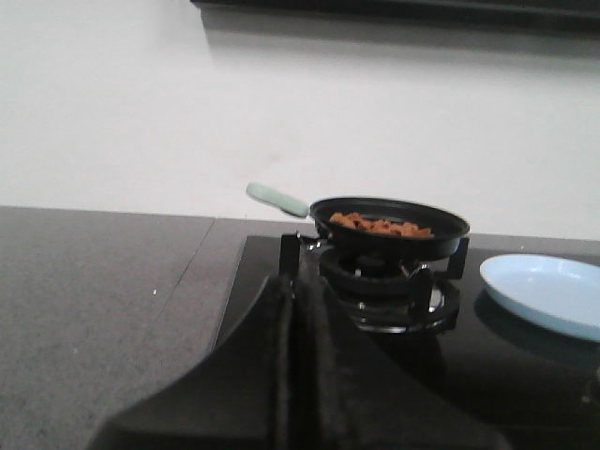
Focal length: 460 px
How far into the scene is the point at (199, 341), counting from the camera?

394 millimetres

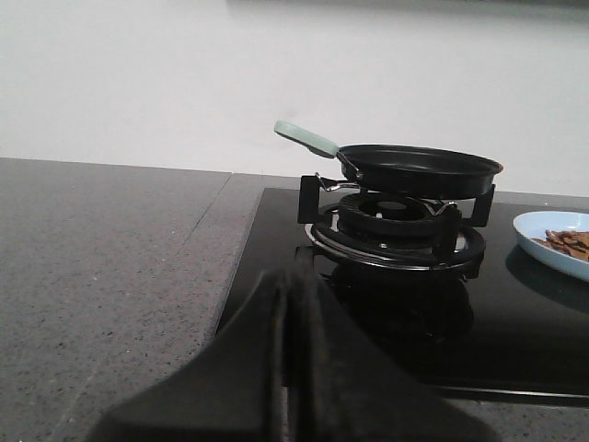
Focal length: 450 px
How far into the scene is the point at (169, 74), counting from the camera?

705 millimetres

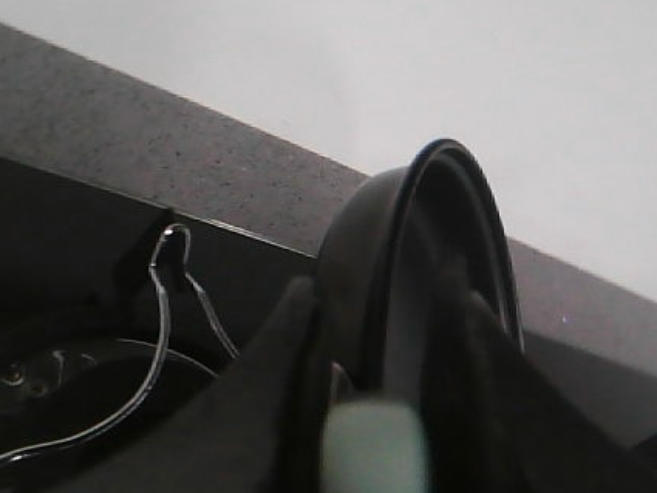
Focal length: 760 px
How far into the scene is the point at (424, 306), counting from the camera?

203 millimetres

